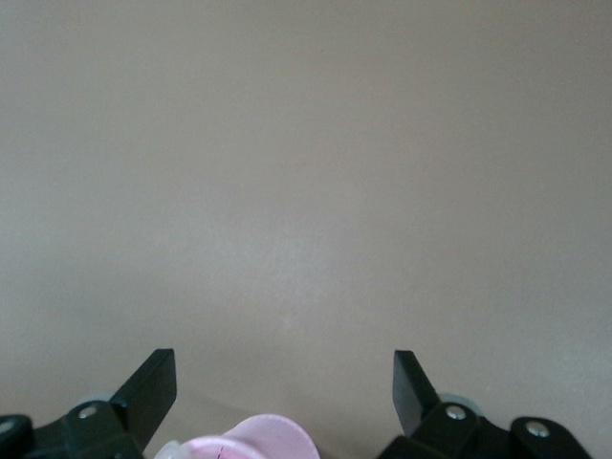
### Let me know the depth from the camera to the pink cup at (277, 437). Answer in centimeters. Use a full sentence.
Measured from the camera, the pink cup at (277, 437) is 24.3 centimeters away.

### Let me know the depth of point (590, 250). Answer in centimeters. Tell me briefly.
Measured from the camera, point (590, 250) is 27.6 centimeters away.

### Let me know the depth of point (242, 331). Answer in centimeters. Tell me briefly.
Measured from the camera, point (242, 331) is 30.6 centimeters away.

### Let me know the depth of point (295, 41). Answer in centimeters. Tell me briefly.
Measured from the camera, point (295, 41) is 38.3 centimeters away.

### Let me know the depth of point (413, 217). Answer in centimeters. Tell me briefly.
Measured from the camera, point (413, 217) is 30.8 centimeters away.

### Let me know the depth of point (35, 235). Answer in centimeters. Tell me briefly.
Measured from the camera, point (35, 235) is 37.1 centimeters away.

